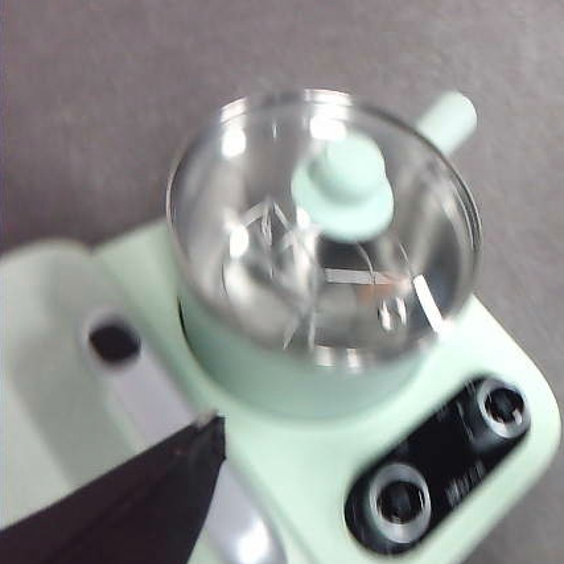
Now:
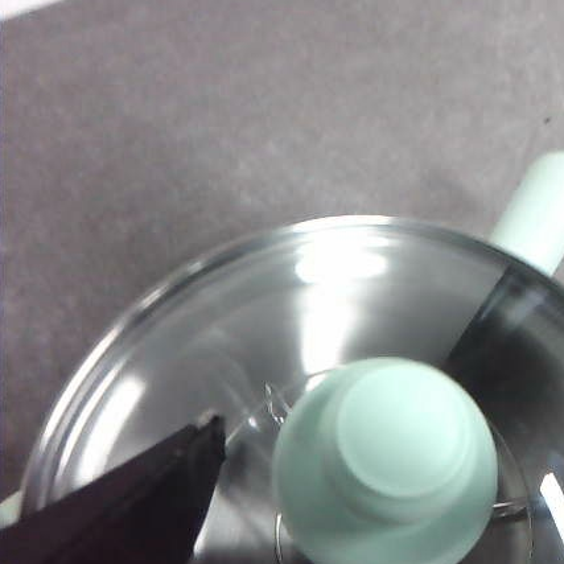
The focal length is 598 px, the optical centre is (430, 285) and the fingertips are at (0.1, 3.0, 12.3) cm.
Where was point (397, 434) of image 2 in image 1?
[353, 164]
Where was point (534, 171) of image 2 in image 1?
[438, 99]
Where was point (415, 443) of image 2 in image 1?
[361, 169]
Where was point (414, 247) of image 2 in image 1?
[363, 119]
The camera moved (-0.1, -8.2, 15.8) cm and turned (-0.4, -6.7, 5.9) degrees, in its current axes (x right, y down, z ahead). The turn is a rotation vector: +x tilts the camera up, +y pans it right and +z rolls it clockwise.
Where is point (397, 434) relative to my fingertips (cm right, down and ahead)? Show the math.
Same point in image 1: (353, 164)
Lens distortion: small
Corrected for the turn = (353, 164) rotated by (0.4, 6.7, -5.9) degrees = (411, 166)
Disparity in y = 166 - 434 = -268 px
Pixels from centre = 166 - 285 = -119 px
Depth = (focal length * move down - pixels from centre * move ahead) / disparity = (598 * (-8.2) - (-119) * 15.8) / (-268) = (-4903.6 - (-1880.2)) / (-268) = -3023.4 / (-268) = 11.3 cm
Right of the camera = (x - centre x) * depth / focal length = (397 - 430) * 11.3 / 598 = -0.6 cm
Down from the camera = (y - centre y) * depth / focal length = (434 - 285) * 11.3 / 598 = 2.8 cm
Offset = (right, down, depth) - fingertips = (-0.6, 2.8, 11.3) - (0.1, 3.0, 12.3) = (-0.7, -0.2, -1.0) cm
Between the fingers? yes
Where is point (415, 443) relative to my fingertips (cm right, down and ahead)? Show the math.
Same point in image 1: (361, 169)
Lens distortion: small
Corrected for the turn = (361, 169) rotated by (0.4, 6.7, -5.9) degrees = (419, 170)
Disparity in y = 170 - 443 = -273 px
Pixels from centre = 170 - 285 = -115 px
Depth = (focal length * move down - pixels from centre * move ahead) / disparity = (598 * (-8.2) - (-115) * 15.8) / (-273) = (-4903.6 - (-1817)) / (-273) = -3086.6 / (-273) = 11.3 cm
Right of the camera = (x - centre x) * depth / focal length = (415 - 430) * 11.3 / 598 = -0.3 cm
Down from the camera = (y - centre y) * depth / focal length = (443 - 285) * 11.3 / 598 = 3.0 cm
Offset = (right, down, depth) - fingertips = (-0.3, 3.0, 11.3) - (0.1, 3.0, 12.3) = (-0.4, 0.0, -1.0) cm
Between the fingers? yes
